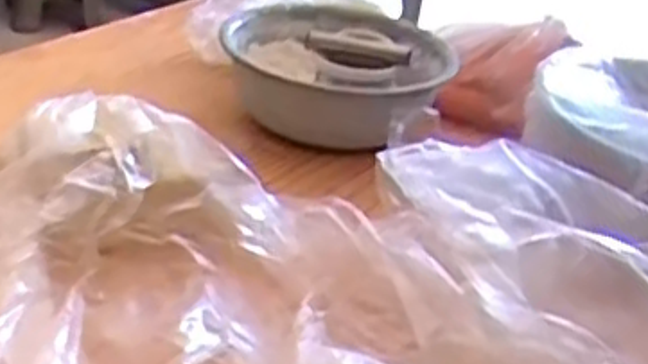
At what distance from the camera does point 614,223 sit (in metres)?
0.596

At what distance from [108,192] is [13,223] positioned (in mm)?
60

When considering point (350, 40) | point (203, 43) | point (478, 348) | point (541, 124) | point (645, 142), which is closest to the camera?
point (478, 348)

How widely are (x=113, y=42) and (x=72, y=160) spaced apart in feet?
1.096

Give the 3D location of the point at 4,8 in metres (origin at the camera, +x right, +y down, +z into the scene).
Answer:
(-0.628, -0.343, 2.006)

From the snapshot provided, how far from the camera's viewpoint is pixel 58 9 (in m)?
2.002

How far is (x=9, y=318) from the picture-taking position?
564mm

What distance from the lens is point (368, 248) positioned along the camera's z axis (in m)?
0.652

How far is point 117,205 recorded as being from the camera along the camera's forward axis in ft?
2.082

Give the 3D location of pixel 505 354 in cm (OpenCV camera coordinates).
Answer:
(9.6, 9.1, 55.1)

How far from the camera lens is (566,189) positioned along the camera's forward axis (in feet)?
2.005

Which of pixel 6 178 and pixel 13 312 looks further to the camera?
pixel 6 178

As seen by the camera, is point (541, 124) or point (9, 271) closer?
point (9, 271)

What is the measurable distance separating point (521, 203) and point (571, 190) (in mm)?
29

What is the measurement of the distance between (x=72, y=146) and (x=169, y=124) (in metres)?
0.067

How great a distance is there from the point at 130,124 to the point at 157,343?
0.540 feet

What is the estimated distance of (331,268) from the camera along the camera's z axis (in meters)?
0.679

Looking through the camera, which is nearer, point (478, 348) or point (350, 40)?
point (478, 348)

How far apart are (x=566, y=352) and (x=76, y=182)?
30.2 centimetres

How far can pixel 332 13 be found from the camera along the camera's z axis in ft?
2.992

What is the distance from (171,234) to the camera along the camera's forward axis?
0.655m

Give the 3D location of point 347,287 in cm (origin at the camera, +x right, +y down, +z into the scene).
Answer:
(1.5, 6.9, 67.6)

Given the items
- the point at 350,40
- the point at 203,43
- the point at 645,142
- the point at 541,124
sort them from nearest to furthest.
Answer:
the point at 645,142, the point at 541,124, the point at 350,40, the point at 203,43
